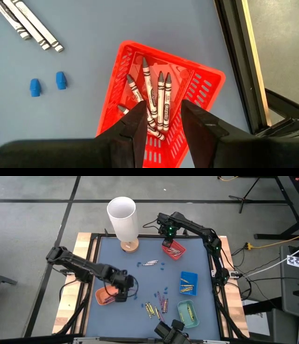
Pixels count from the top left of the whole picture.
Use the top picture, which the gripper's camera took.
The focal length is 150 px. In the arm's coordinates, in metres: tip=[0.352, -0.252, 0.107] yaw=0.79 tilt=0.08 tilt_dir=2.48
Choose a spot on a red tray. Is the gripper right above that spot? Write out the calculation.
Red tray: pixel (208, 88)
Where the gripper would land: (158, 76)
Offset right in the picture ≈ 0.056 m
Offset up in the picture ≈ -0.005 m
Picture right, in the arm's axes = (cos(yaw), sin(yaw)) = (cos(0.79), sin(0.79)) = (0.704, 0.710)
Picture up, in the arm's axes = (-sin(yaw), cos(yaw)) = (-0.710, 0.704)
Move = offset right · picture right + offset up · picture up = 0.056 · (0.704, 0.710) + (-0.005) · (-0.710, 0.704) = (0.043, 0.036) m
New position = tip + move = (0.352, -0.252) + (0.043, 0.036) = (0.395, -0.216) m
Distance to move = √(0.043² + 0.036²) = 0.056 m
Lined up (within 0.02 m)? 0.056 ≥ 0.02, so no
